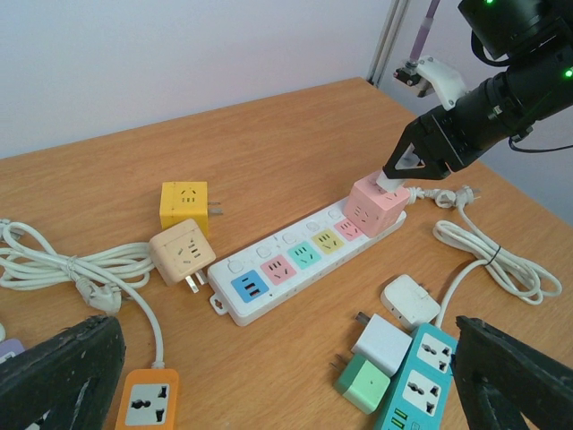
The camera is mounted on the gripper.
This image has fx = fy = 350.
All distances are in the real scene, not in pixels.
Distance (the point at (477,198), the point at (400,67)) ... 37 cm.
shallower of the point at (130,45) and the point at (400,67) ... The point at (400,67).
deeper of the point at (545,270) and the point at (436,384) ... The point at (545,270).
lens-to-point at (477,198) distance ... 62 cm.
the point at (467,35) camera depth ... 69 cm.
